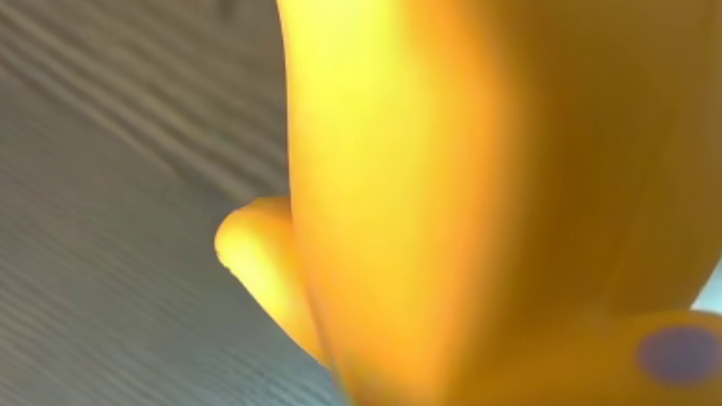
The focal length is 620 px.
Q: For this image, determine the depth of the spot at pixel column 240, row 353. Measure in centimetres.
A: 25.6 centimetres.
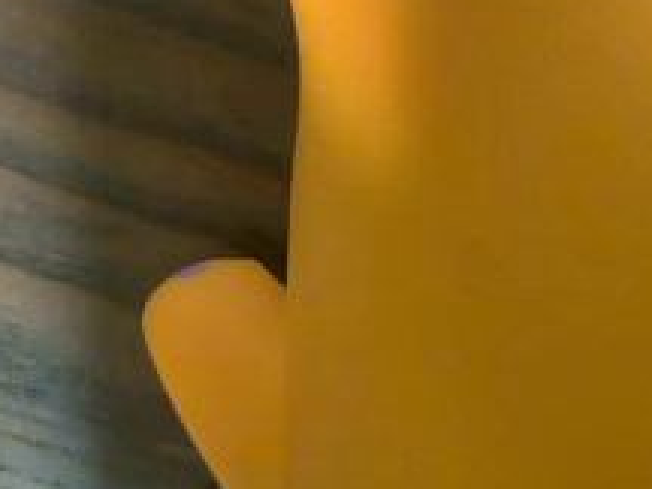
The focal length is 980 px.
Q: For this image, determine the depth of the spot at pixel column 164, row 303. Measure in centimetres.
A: 11.4 centimetres.
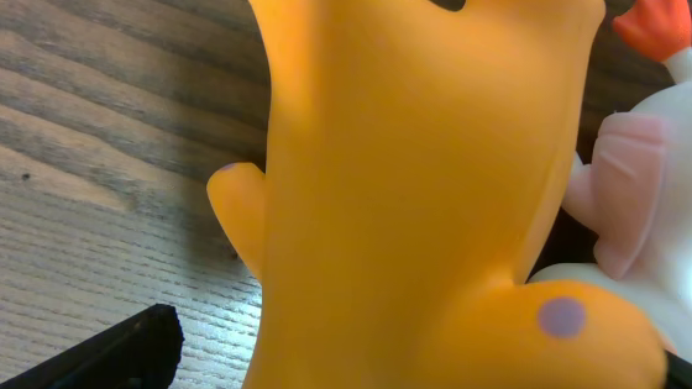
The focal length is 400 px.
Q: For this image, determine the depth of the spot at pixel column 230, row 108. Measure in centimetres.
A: 11.9 centimetres.
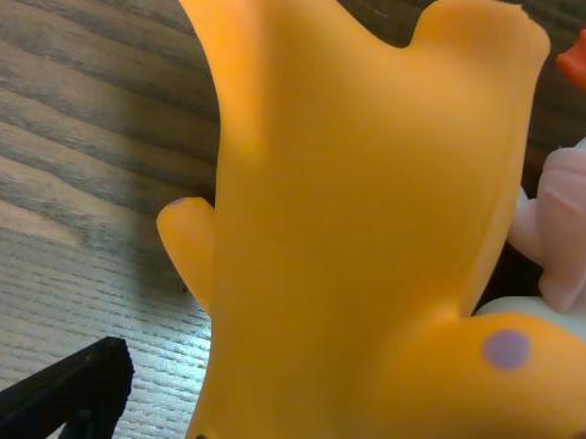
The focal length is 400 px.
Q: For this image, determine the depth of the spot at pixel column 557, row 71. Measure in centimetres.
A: 11.6 centimetres.
